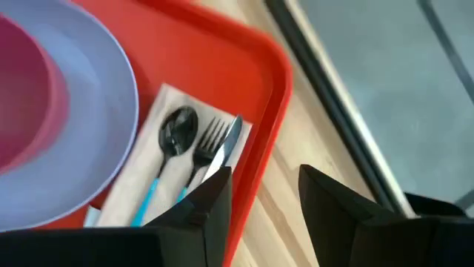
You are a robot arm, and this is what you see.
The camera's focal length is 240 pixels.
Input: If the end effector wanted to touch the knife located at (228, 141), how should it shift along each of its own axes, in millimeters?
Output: left 28 mm, down 56 mm and forward 178 mm
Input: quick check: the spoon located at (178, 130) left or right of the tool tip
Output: left
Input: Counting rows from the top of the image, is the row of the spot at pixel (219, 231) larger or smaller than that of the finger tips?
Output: larger
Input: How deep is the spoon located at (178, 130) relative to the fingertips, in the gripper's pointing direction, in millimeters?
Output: 163 mm
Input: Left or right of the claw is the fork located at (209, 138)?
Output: left
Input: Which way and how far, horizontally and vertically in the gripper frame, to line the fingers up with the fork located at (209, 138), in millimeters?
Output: left 50 mm and down 51 mm
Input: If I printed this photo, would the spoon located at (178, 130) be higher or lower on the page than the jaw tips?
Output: higher
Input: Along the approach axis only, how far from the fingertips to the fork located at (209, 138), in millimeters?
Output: 174 mm
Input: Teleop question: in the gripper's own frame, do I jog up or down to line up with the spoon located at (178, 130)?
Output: down
